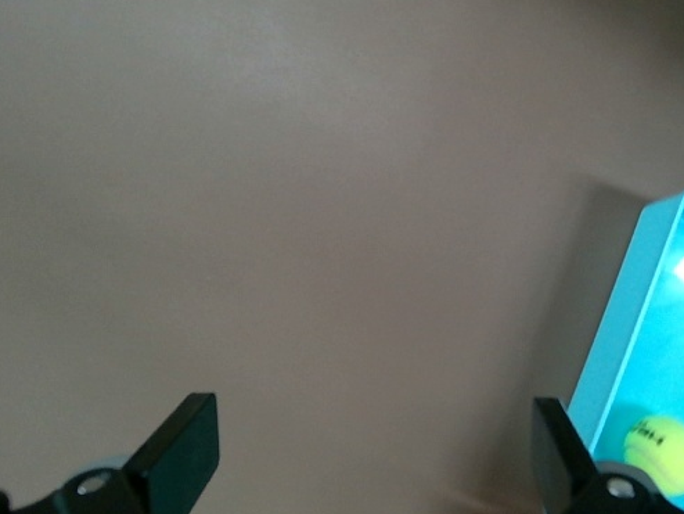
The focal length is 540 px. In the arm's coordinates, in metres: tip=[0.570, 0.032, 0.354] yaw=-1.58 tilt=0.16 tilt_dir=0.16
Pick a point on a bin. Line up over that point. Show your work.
Bin: pixel (621, 322)
Where the gripper would land: (410, 292)
Gap right in the picture ≈ 0.182 m
Gap up in the picture ≈ -0.022 m
Picture right, in the arm's axes = (cos(yaw), sin(yaw)) = (cos(-1.58), sin(-1.58)) = (-0.009, -1.000)
Picture up, in the arm's axes = (-sin(yaw), cos(yaw)) = (1.000, -0.009)
Move = gap right · picture right + gap up · picture up = 0.182 · (-0.009, -1.000) + (-0.022) · (1.000, -0.009) = (-0.024, -0.182) m
New position = tip + move = (0.570, 0.032) + (-0.024, -0.182) = (0.546, -0.150) m
Distance to move = √((-0.024)² + (-0.182)²) = 0.184 m
Lined up to begin with (within 0.02 m)? 0.184 ≥ 0.02, so no
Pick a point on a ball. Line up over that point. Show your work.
Ball: pixel (661, 450)
Where the gripper would land: (410, 292)
Gap right in the picture ≈ 0.216 m
Gap up in the picture ≈ -0.135 m
Picture right, in the arm's axes = (cos(yaw), sin(yaw)) = (cos(-1.58), sin(-1.58)) = (-0.009, -1.000)
Picture up, in the arm's axes = (-sin(yaw), cos(yaw)) = (1.000, -0.009)
Move = gap right · picture right + gap up · picture up = 0.216 · (-0.009, -1.000) + (-0.135) · (1.000, -0.009) = (-0.137, -0.215) m
New position = tip + move = (0.570, 0.032) + (-0.137, -0.215) = (0.433, -0.183) m
Distance to move = √((-0.137)² + (-0.215)²) = 0.255 m
Lined up to begin with (within 0.02 m)? 0.255 ≥ 0.02, so no
